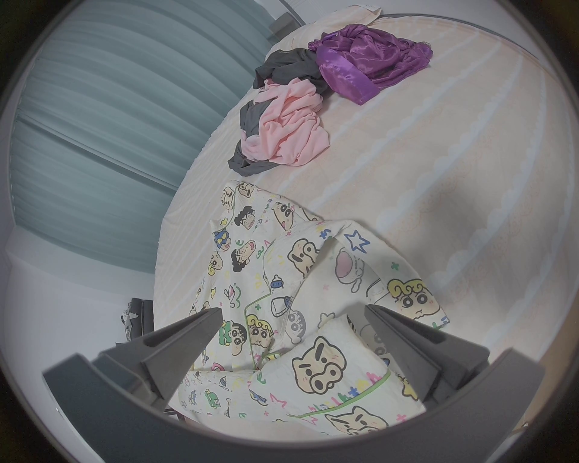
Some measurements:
- Euclidean distance point [180, 315] to point [324, 246] (mm): 510
- Euclidean distance point [145, 241] to point [341, 299] (mm): 2270
- Euclidean distance point [240, 328] to point [280, 299] (mm): 99
- point [280, 299] depth (from camera) (mm): 182
- point [240, 328] or point [341, 299] in front: point [341, 299]
- point [243, 301] z-depth (mm): 230
- point [145, 241] distance from lens (mm): 1503
- point [180, 315] observed depth (mm): 401
